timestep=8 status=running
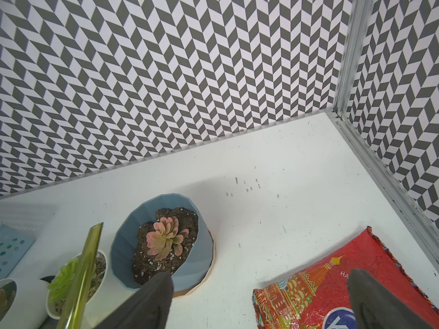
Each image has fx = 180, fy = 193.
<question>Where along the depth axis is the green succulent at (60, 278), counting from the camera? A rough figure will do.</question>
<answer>From where the picture was taken, the green succulent at (60, 278) is about 0.30 m away.</answer>
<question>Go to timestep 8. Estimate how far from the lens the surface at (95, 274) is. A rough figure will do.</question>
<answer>The surface at (95, 274) has a depth from the camera of 0.32 m.</answer>
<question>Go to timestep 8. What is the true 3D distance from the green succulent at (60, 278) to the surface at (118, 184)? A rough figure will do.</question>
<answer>The vector from the green succulent at (60, 278) to the surface at (118, 184) has a length of 0.28 m.</answer>
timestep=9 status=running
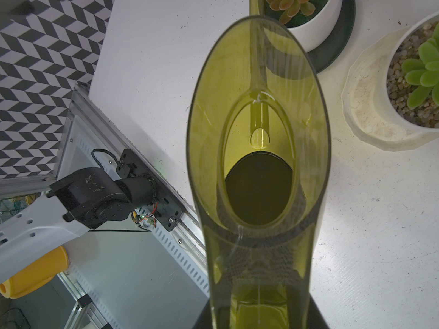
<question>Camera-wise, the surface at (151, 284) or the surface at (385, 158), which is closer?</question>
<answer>Between the surface at (385, 158) and the surface at (151, 284), the nearer to the camera turns out to be the surface at (385, 158).</answer>
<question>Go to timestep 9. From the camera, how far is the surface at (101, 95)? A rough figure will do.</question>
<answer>Looking through the camera, the surface at (101, 95) is about 0.47 m away.</answer>
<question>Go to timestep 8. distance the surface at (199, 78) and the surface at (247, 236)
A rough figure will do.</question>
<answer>From the surface at (199, 78) to the surface at (247, 236) it is 0.38 m.</answer>
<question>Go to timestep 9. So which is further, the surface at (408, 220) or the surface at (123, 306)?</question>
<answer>Comparing the surface at (408, 220) with the surface at (123, 306), the object at greater depth is the surface at (123, 306).</answer>
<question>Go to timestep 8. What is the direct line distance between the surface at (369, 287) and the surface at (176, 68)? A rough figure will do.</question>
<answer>Taking depth into account, the surface at (369, 287) and the surface at (176, 68) are 0.51 m apart.</answer>
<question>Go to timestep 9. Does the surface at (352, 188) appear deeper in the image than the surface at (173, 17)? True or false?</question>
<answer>false</answer>
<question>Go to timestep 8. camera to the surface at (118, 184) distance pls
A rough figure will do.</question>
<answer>The surface at (118, 184) lies at roughly 0.56 m from the camera.</answer>
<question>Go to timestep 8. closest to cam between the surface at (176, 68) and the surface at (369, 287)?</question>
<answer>Between the surface at (176, 68) and the surface at (369, 287), the one that comes first in depth is the surface at (369, 287).</answer>
